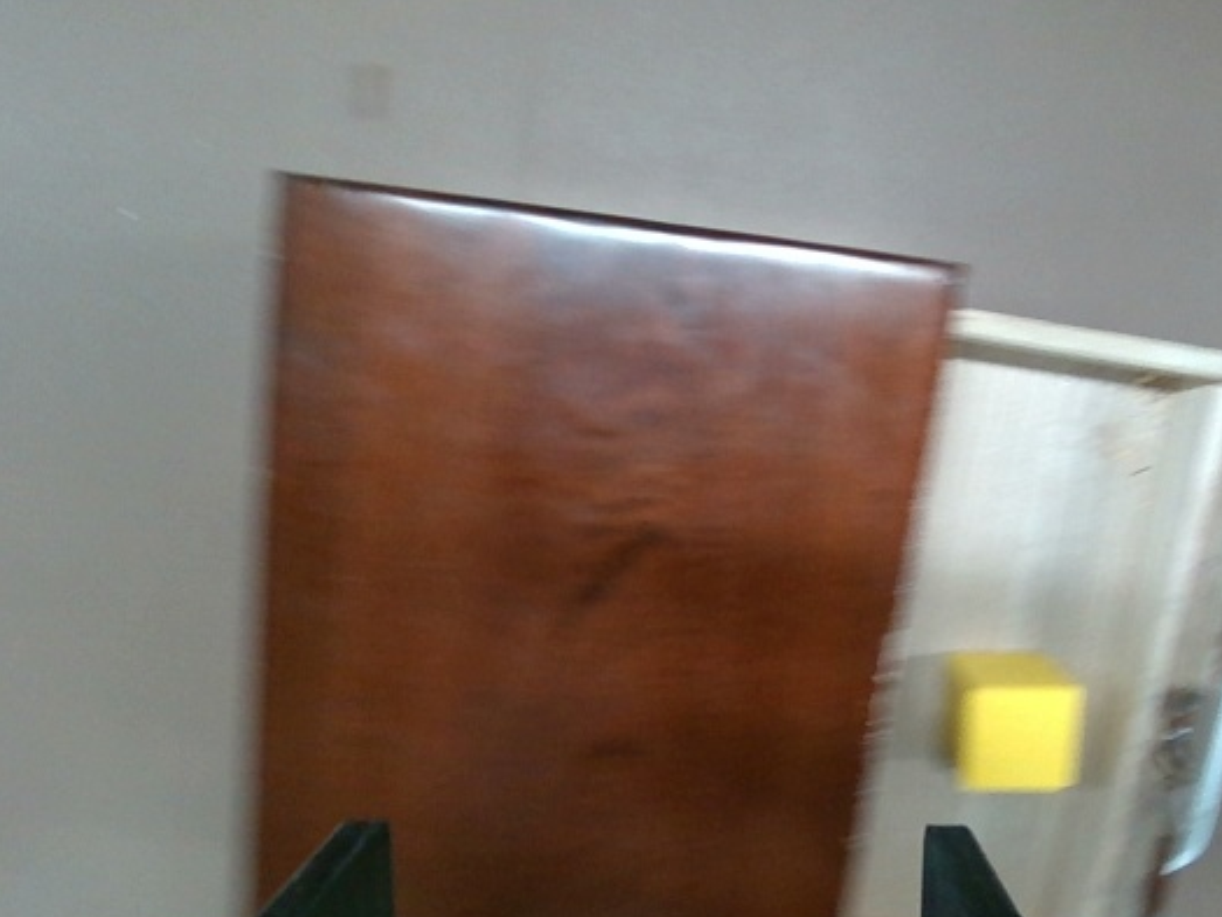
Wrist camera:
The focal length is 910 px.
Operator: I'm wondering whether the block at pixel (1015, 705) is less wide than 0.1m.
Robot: Yep
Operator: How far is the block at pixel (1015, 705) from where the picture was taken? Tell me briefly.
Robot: The block at pixel (1015, 705) sits 39.9cm from the camera.
